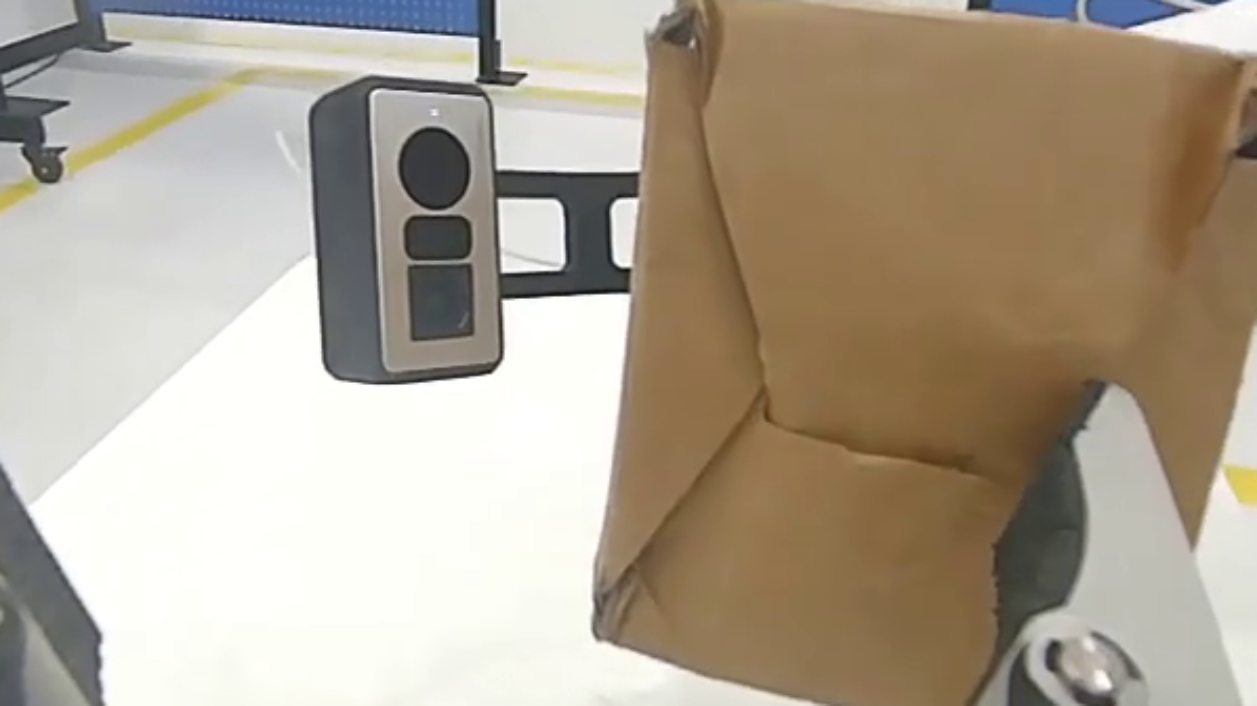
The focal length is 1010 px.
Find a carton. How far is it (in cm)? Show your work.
Location: (940, 343)
Opposite edges: (626, 338), (1235, 400)
Apparent span = √((1235 − 626)² + (400 − 338)²) = 612 px
True span ≈ 7.3 cm
Depth = focal length × true span ÷ apparent span = 1010 × 7.3 ÷ 612 = 12.0 cm
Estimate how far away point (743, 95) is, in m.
0.120
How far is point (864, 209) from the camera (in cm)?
12.0
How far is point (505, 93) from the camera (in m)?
3.157
